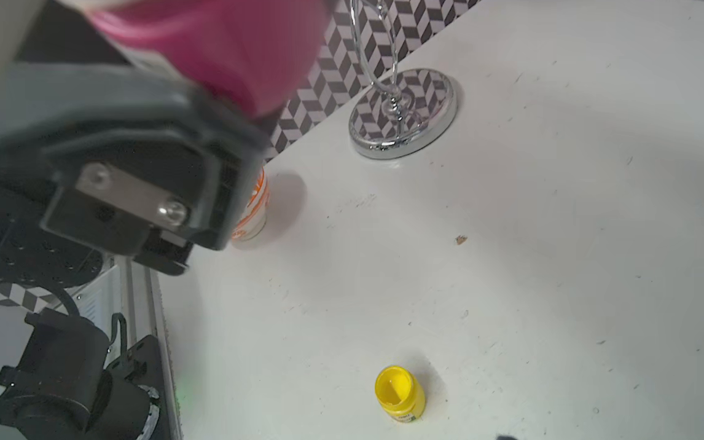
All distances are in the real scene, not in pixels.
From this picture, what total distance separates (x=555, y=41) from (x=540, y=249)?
312 millimetres

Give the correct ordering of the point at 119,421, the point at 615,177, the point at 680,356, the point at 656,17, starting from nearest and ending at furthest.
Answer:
1. the point at 680,356
2. the point at 119,421
3. the point at 615,177
4. the point at 656,17

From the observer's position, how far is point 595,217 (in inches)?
14.61

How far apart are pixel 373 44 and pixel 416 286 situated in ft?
1.309

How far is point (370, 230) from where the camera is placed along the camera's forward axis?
0.454 m

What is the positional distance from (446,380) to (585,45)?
0.426 meters

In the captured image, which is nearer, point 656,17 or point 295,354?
point 295,354

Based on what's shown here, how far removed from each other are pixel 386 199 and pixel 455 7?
1.264 ft

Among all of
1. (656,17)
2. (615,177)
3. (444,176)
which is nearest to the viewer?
(615,177)

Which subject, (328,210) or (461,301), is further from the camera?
(328,210)

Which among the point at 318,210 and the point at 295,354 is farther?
the point at 318,210

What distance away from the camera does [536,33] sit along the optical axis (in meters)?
0.575

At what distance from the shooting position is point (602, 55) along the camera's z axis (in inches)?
19.72

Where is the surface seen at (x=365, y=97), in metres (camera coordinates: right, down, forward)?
(0.019, -0.159, 0.580)

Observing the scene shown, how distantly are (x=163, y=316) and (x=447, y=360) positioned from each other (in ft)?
1.122

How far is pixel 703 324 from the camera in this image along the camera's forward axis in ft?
0.958

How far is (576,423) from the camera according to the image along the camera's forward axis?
280mm

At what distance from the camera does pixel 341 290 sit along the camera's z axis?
41.6 cm

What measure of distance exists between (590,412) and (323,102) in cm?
51.1

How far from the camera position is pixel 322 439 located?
32.9 cm

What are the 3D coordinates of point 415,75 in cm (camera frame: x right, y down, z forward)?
(8.7, -18.5, 57.8)

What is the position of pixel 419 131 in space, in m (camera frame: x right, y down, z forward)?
(0.080, -0.098, 0.501)

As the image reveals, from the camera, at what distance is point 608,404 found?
28.1 cm
